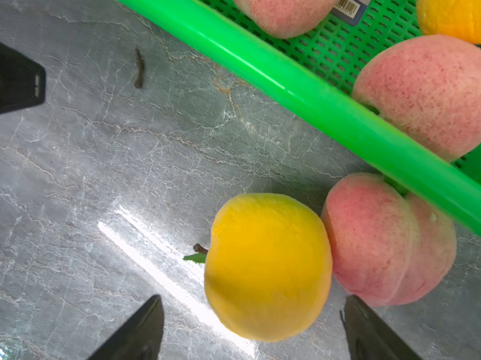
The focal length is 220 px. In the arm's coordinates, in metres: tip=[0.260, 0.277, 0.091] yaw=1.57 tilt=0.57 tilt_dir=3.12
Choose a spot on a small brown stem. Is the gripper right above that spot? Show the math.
Small brown stem: at (139, 83)
Where the gripper would land: (251, 301)
Error right in the picture ≈ -0.091 m
Error up in the picture ≈ 0.133 m
Picture right, in the arm's axes = (cos(yaw), sin(yaw)) = (cos(1.57), sin(1.57)) = (0.001, 1.000)
Picture up, in the arm's axes = (-sin(yaw), cos(yaw)) = (-1.000, 0.001)
Move = error right × picture right + error up × picture up = -0.091 × (0.001, 1.000) + 0.133 × (-1.000, 0.001) = (-0.133, -0.091) m
New position = tip + move = (0.260, 0.277) + (-0.133, -0.091) = (0.127, 0.186) m
Length of the move = √((-0.133)² + (-0.091)²) = 0.161 m
Lined up (within 0.02 m)? 0.161 ≥ 0.02, so no
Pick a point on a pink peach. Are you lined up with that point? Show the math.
Pink peach: at (386, 250)
Where the gripper would land: (251, 301)
Error right in the picture ≈ 0.066 m
Error up in the picture ≈ 0.021 m
Picture right, in the arm's axes = (cos(yaw), sin(yaw)) = (cos(1.57), sin(1.57)) = (0.001, 1.000)
Picture up, in the arm's axes = (-sin(yaw), cos(yaw)) = (-1.000, 0.001)
Move = error right × picture right + error up × picture up = 0.066 × (0.001, 1.000) + 0.021 × (-1.000, 0.001) = (-0.021, 0.066) m
New position = tip + move = (0.260, 0.277) + (-0.021, 0.066) = (0.239, 0.343) m
Length of the move = √((-0.021)² + 0.066²) = 0.069 m
Lined up (within 0.02 m)? 0.069 ≥ 0.02, so no
